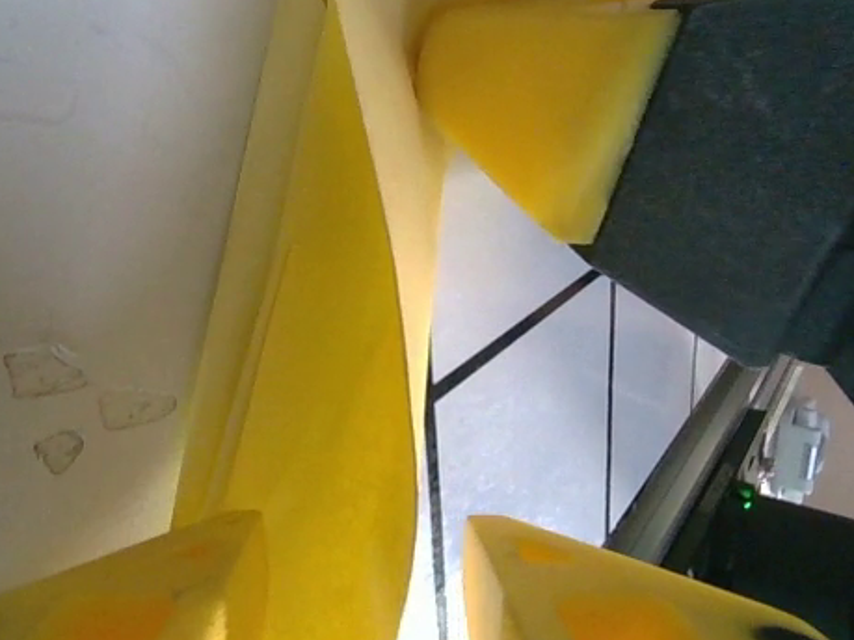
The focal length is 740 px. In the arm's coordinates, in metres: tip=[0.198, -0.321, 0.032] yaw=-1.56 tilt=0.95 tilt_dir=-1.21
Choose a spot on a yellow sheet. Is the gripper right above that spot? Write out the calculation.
Yellow sheet: at (311, 371)
Where the gripper would land: (344, 542)
Gap right in the picture ≈ 0.007 m, after correcting for the viewing angle (in raw pixels, the point is left of the landing spot)
Gap up in the picture ≈ 0.019 m
Picture right, in the arm's axes = (cos(yaw), sin(yaw)) = (cos(-1.56), sin(-1.56)) = (0.011, -1.000)
Picture up, in the arm's axes = (-sin(yaw), cos(yaw)) = (1.000, 0.011)
Move = gap right × picture right + gap up × picture up = 0.007 × (0.011, -1.000) + 0.019 × (1.000, 0.011) = (0.019, -0.007) m
Goal = tip + move = (0.198, -0.321) + (0.019, -0.007) = (0.217, -0.328) m
Distance to move = √(0.019² + (-0.007)²) = 0.02025 m
Lined up (within 0.02 m)? 0.02025 ≥ 0.02, so no
